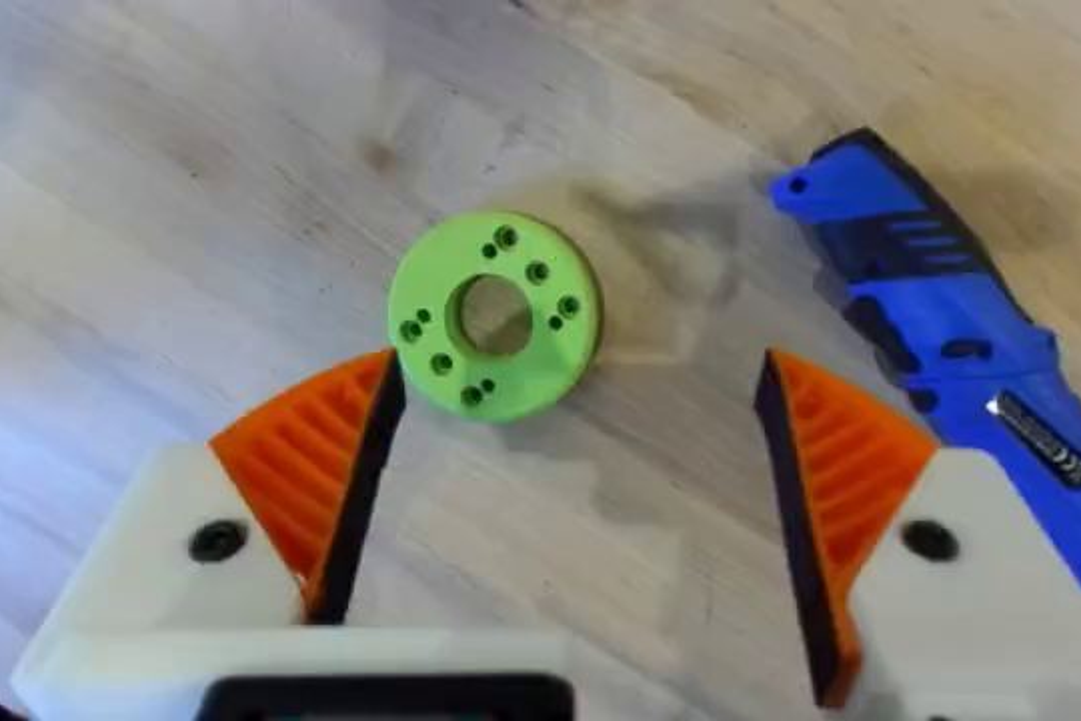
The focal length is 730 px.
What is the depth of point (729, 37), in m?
0.296
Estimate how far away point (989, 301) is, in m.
0.258
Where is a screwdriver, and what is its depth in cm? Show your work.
Location: (967, 363)
Edges: (928, 422), (1043, 329)
Size in pixels = √((1043 − 928)² + (422 − 329)²) = 148 px
True size ≈ 5.0 cm
Depth = focal length × true size / size in pixels = 730 × 5.0 / 148 = 24.7 cm
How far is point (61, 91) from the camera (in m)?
0.341
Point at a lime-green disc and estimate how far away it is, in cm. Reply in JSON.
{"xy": [495, 317], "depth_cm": 32.3}
